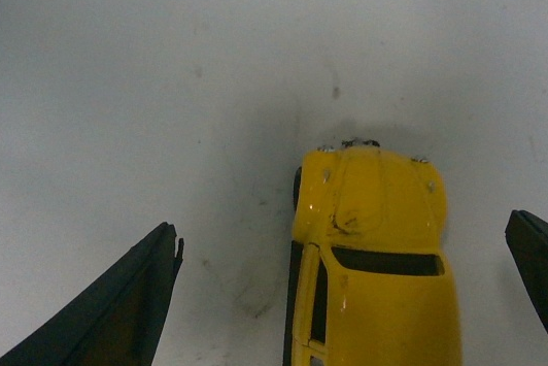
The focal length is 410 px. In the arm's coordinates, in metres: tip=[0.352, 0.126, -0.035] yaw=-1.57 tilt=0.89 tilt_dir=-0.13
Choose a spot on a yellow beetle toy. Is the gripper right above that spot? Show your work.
Yellow beetle toy: at (374, 273)
Spot straight below the gripper: (322, 226)
Gap right in the image ≈ 0.009 m
Gap up in the image ≈ -0.011 m
Image right, in the arm's axes = (cos(yaw), sin(yaw)) = (cos(-1.57), sin(-1.57)) = (0.001, -1.000)
Image up, in the arm's axes = (-sin(yaw), cos(yaw)) = (1.000, 0.001)
Move = gap right · image right + gap up · image up = 0.009 · (0.001, -1.000) + (-0.011) · (1.000, 0.001) = (-0.011, -0.009) m
New position = tip + move = (0.352, 0.126) + (-0.011, -0.009) = (0.341, 0.117) m
Distance to move = √((-0.011)² + (-0.009)²) = 0.014 m
Lined up (within 0.02 m)? 0.014 < 0.02, so yes
